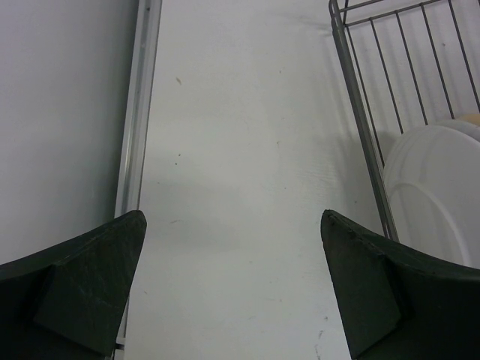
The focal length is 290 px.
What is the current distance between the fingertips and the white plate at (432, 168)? roughly 0.184 meters
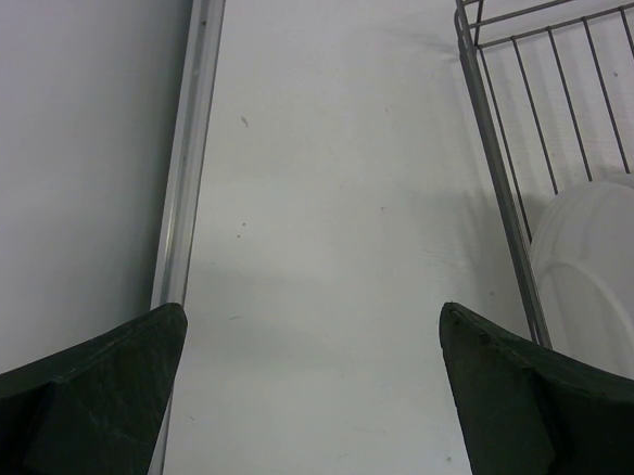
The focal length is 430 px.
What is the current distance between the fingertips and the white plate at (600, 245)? roughly 0.191 meters
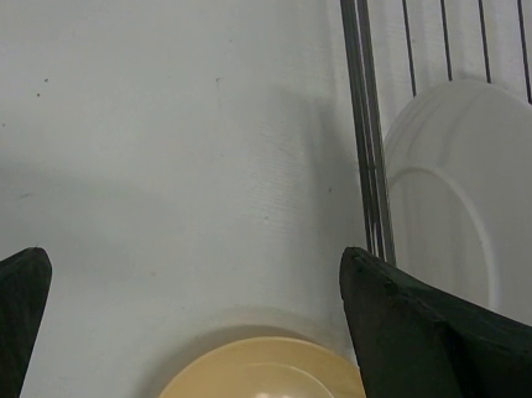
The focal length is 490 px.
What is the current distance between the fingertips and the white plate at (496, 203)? roughly 0.171 meters
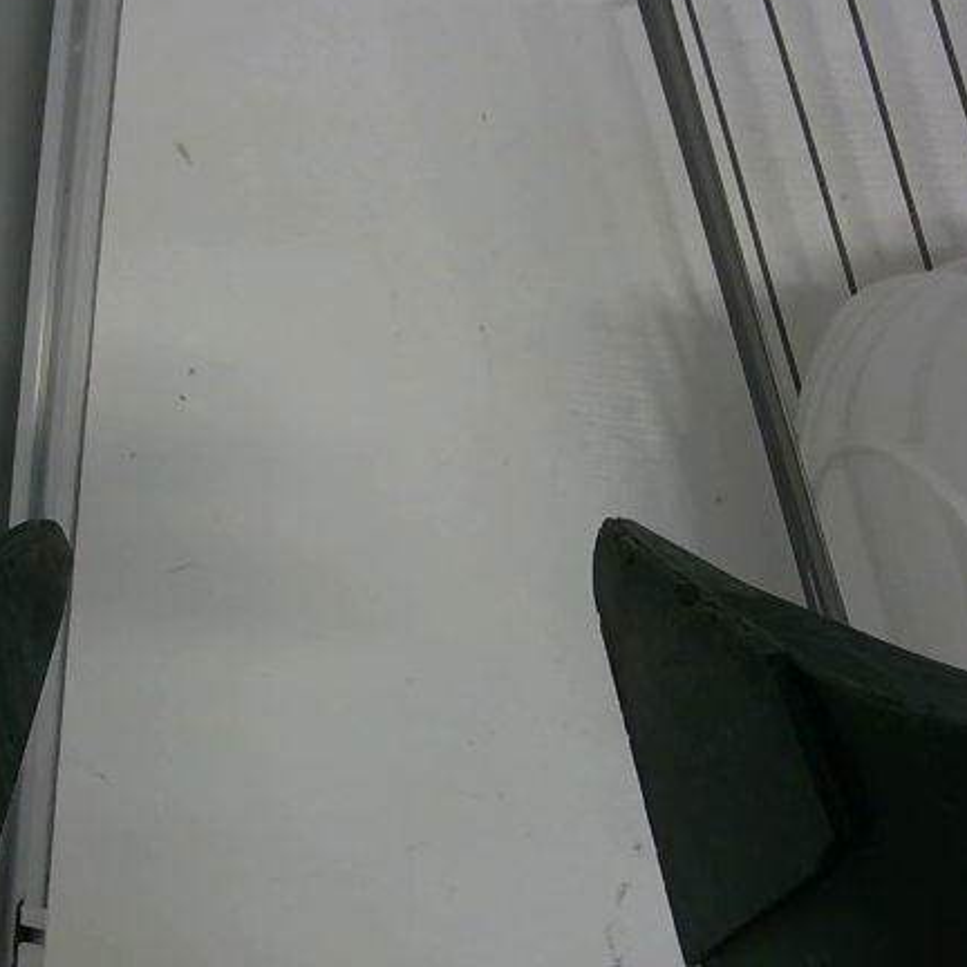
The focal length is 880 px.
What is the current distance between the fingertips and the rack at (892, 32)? roughly 0.358 meters
